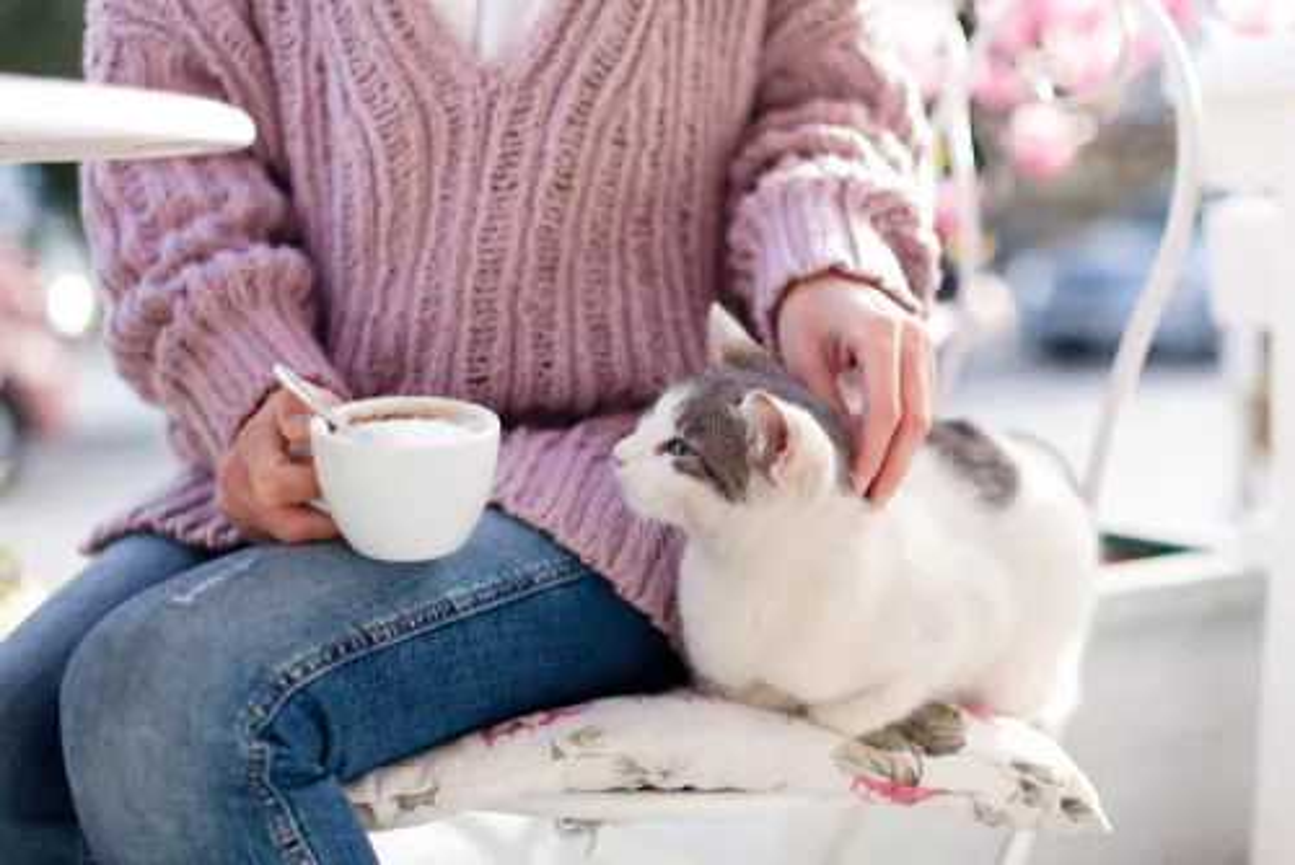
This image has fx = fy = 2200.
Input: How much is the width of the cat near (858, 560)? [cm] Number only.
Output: 17.3
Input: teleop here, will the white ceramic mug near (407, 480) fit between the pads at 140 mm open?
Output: Yes.
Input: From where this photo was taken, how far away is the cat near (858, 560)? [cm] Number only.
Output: 118.0
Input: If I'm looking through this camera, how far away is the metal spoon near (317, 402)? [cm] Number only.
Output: 109.6
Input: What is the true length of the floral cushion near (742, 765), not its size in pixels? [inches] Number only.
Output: 15.1
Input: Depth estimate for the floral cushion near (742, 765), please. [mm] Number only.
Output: 1171
